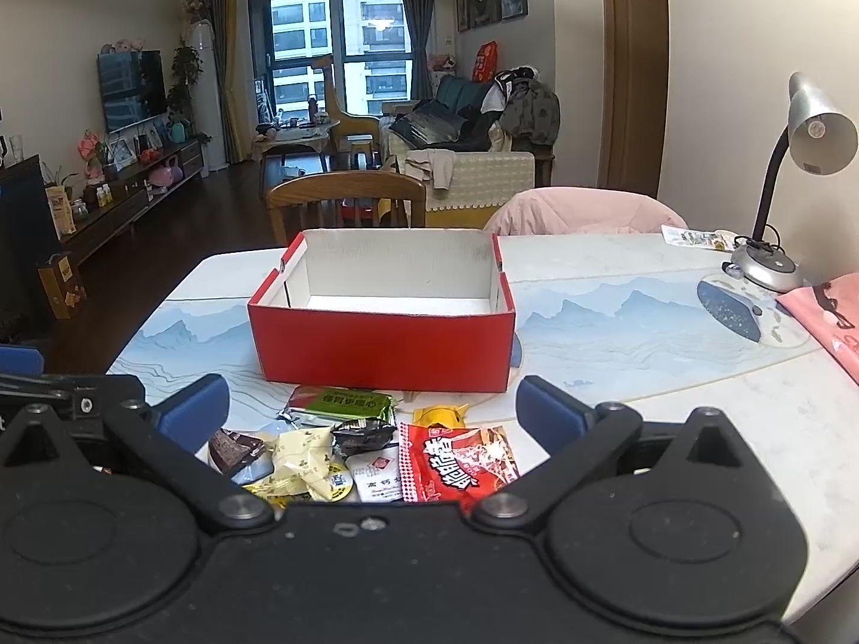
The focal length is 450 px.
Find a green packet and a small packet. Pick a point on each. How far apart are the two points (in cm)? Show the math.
Green packet: at (316, 405), depth ≈ 43.7 cm
Small packet: at (445, 416), depth ≈ 41.1 cm
Offset across the image ≈ 12.7 cm
Depth offset = 43.7 − 41.1 = 2.6 cm
Straight-line distance = √(offset across the image² + depth offset²) = √(12.7² + 2.6²) = 13.0 cm
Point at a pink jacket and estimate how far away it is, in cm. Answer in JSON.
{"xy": [555, 209], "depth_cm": 98.6}
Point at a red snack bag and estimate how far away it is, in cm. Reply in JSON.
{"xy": [445, 464], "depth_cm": 34.7}
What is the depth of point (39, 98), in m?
2.154
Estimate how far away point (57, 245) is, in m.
2.070
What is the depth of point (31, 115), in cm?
210.3
